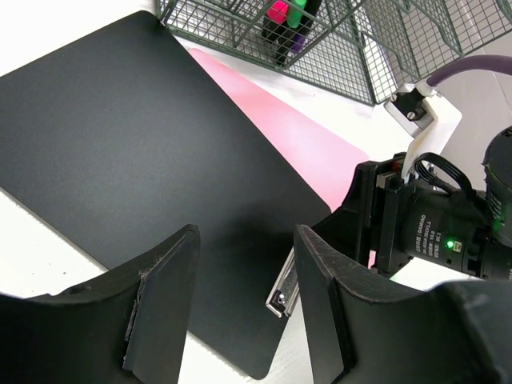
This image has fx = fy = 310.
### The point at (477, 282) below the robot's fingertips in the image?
Yes.

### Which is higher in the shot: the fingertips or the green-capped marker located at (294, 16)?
The green-capped marker located at (294, 16) is higher in the shot.

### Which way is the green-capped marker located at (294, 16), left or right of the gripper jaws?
Right, no doubt.

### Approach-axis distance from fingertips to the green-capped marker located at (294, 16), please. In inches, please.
Estimated 11.0 in.

